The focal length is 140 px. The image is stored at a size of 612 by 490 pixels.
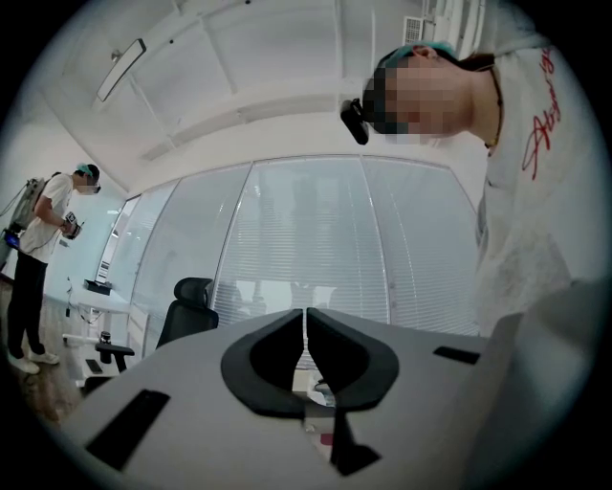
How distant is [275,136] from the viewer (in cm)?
152.9

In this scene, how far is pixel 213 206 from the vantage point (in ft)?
3.813

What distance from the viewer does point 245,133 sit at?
66.23 inches

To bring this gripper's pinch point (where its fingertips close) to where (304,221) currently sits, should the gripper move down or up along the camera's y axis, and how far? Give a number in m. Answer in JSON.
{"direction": "up", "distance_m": 0.195}

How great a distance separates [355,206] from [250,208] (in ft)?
2.682

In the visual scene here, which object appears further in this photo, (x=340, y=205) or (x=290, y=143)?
(x=290, y=143)

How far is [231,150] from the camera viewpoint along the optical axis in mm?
1526

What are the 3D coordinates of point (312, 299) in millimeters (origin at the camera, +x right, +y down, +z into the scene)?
(39, 329, 789)

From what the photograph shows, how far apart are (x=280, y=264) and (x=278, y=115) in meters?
2.285

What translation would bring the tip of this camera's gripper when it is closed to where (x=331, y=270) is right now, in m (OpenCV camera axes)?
(0.148, 0.119, 0.736)

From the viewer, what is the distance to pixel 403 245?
857mm

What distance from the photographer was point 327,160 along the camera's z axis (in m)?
1.257

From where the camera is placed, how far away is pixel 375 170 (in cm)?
115.1

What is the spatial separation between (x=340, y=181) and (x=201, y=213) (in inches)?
50.22

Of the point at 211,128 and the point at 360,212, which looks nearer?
the point at 360,212

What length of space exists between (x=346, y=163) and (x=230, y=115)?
204.2 cm

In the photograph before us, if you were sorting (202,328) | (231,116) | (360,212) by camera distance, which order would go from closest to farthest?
(202,328)
(360,212)
(231,116)

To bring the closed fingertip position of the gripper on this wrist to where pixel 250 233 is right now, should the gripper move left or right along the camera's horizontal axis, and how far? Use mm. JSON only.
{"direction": "left", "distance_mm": 409}

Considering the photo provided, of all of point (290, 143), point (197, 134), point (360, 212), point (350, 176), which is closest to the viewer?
point (360, 212)

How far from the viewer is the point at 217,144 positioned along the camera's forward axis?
1671 millimetres

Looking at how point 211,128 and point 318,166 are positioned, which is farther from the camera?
point 211,128

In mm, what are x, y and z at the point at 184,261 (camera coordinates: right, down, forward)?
(-985, 164, 963)

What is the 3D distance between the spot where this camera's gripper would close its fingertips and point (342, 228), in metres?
0.889

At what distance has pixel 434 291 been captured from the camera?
2.317 feet

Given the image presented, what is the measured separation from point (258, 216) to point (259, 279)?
18.79 inches

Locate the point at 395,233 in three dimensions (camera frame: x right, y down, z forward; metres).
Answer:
(0.620, -0.053, 0.896)

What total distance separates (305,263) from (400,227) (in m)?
0.714
